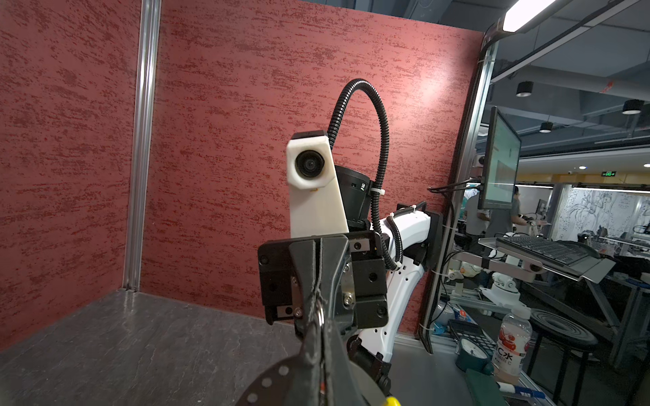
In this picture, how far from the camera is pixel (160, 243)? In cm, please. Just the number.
79.6
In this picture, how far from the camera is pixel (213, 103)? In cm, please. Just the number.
73.7
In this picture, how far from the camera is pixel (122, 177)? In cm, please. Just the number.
71.3
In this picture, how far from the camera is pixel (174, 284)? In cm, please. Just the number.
81.1
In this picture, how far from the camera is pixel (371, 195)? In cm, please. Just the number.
26.5
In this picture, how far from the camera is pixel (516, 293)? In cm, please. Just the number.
110.8
